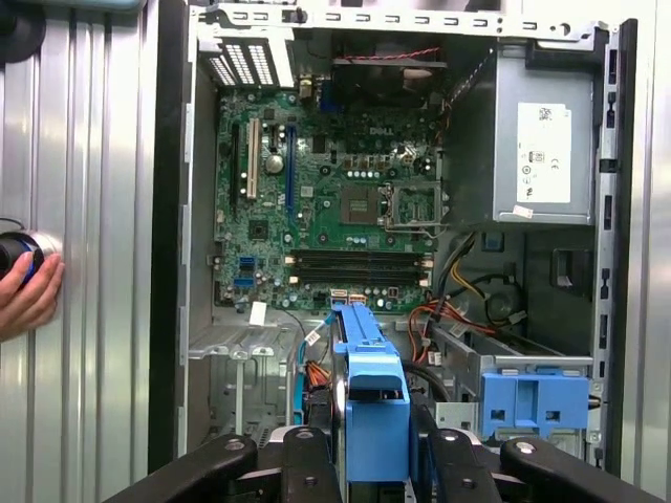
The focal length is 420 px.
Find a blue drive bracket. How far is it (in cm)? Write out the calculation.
Position in the image: (379, 397)
Edges: (347, 395), (407, 389)
Span in pixels = sqrt((407 - 347)**2 + (395 - 389)**2) = 60 px
Physical span ~ 2.0 cm
Depth = focal length * physical span / span in pixels = 420 * 2.0 / 60 = 14.0 cm
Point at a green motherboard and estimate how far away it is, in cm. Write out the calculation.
Position in the image: (327, 194)
Edges: (217, 197), (441, 204)
Span in pixels = sqrt((441 - 217)**2 + (204 - 197)**2) = 224 px
Physical span ~ 24.4 cm
Depth = focal length * physical span / span in pixels = 420 * 24.4 / 224 = 45.8 cm
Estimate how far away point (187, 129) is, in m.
0.307
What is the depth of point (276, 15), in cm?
30.2
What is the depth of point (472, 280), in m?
0.473
